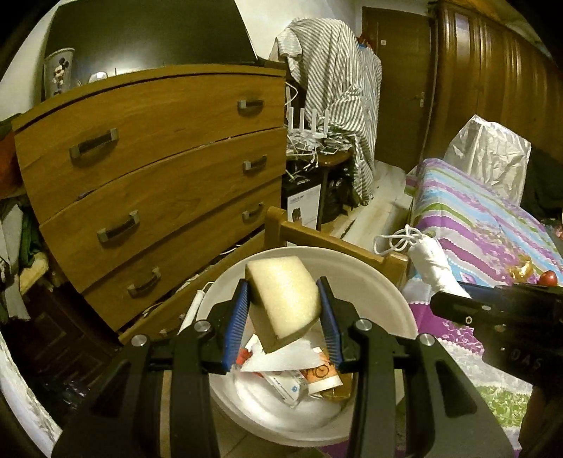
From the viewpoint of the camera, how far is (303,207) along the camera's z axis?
100.3 cm

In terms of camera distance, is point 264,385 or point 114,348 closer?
point 264,385

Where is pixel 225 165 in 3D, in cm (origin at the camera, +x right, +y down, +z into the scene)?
(-16.1, -18.6, 56.4)

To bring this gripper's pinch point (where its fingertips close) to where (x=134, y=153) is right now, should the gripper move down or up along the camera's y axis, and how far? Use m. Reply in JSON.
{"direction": "up", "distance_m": 0.197}

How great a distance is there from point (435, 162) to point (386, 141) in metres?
1.538

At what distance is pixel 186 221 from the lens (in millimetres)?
522

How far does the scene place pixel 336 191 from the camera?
1169 millimetres

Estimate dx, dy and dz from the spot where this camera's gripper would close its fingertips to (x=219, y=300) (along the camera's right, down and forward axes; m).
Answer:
(-0.078, 0.048, 0.117)

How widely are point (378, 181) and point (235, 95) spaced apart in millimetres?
1764

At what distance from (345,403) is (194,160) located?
599 millimetres

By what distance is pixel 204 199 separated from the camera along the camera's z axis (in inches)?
21.59

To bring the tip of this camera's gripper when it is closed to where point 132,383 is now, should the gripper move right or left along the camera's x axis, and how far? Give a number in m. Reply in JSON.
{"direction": "left", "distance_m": 0.047}

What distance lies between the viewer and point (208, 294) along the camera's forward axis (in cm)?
23.0

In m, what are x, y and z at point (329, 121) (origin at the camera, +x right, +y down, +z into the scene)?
(0.269, -0.644, 1.113)

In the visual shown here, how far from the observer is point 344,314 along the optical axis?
86 mm

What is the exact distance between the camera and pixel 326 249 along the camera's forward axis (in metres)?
0.296

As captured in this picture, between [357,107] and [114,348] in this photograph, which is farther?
[357,107]

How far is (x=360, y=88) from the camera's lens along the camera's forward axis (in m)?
1.138

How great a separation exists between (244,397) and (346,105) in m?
1.363

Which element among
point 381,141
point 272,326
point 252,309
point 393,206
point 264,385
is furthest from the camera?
point 381,141

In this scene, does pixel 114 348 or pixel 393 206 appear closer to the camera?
pixel 114 348

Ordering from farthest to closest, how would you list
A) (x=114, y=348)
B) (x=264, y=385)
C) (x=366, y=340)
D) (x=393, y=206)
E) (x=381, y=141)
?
(x=381, y=141) > (x=393, y=206) > (x=114, y=348) > (x=264, y=385) > (x=366, y=340)

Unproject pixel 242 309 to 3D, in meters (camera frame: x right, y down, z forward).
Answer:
(-0.019, 0.037, 0.099)

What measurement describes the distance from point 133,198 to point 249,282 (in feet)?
1.338

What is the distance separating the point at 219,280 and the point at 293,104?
4.275 ft

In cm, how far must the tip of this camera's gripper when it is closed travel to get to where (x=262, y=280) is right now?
2.8

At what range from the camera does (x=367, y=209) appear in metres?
1.455
